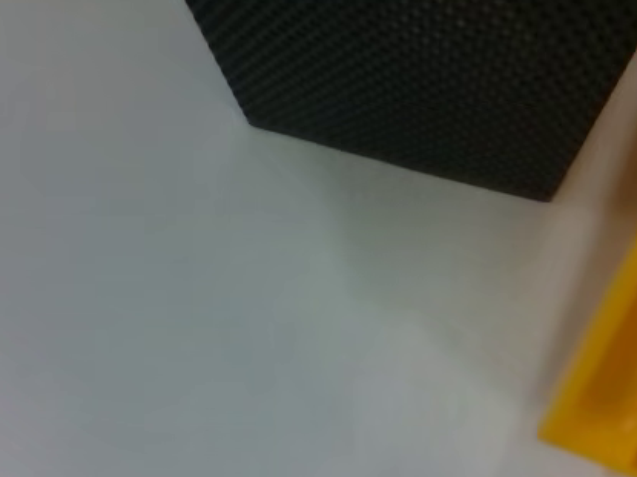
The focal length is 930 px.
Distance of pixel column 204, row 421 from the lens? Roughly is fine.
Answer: Around 20 centimeters.
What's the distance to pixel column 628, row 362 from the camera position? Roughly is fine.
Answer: Close to 12 centimeters.
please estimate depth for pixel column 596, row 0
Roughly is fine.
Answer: Maybe 12 centimeters.
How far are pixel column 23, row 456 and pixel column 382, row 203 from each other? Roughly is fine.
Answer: I'd say 9 centimeters.
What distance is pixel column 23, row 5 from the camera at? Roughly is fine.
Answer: I'd estimate 23 centimeters.
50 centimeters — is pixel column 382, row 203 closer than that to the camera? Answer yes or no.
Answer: yes
